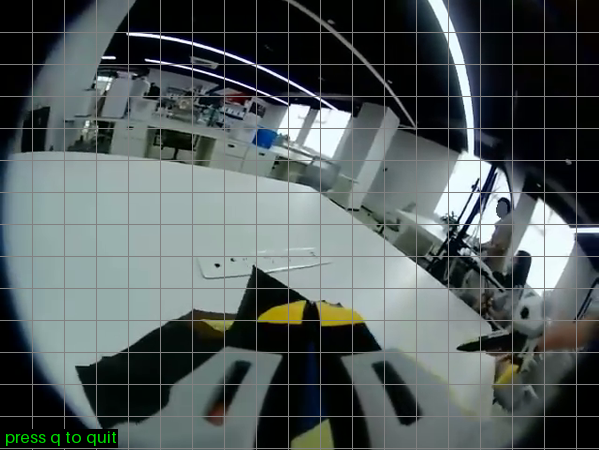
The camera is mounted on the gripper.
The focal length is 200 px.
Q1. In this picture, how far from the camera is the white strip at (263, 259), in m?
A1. 0.37

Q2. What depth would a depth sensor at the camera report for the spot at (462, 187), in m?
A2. 3.59

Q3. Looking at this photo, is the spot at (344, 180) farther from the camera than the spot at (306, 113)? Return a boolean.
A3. false

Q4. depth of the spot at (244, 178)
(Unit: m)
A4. 0.80

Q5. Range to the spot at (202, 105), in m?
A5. 4.45

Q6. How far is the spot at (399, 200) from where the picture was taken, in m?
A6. 4.71

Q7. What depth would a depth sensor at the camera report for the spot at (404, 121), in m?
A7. 4.27

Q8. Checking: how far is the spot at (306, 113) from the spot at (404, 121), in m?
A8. 3.11

